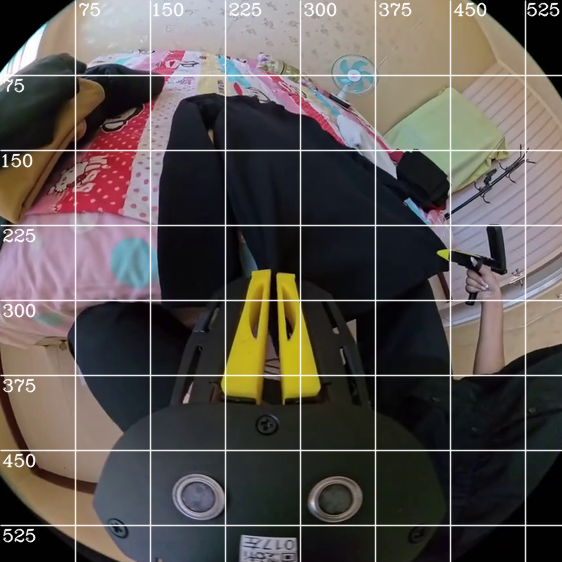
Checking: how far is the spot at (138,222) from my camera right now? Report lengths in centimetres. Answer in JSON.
{"value_cm": 18.5}
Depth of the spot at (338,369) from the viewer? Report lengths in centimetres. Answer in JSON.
{"value_cm": 6.9}
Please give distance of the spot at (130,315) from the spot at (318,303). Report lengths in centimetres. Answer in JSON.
{"value_cm": 22.2}
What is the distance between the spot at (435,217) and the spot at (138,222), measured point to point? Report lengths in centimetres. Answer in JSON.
{"value_cm": 110.5}
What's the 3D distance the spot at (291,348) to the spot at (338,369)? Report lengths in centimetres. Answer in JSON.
{"value_cm": 2.1}
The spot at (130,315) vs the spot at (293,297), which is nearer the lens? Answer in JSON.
{"value": "spot at (293,297)"}
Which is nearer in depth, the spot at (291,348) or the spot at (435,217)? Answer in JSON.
{"value": "spot at (291,348)"}
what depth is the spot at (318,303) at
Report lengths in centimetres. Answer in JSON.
{"value_cm": 9.9}
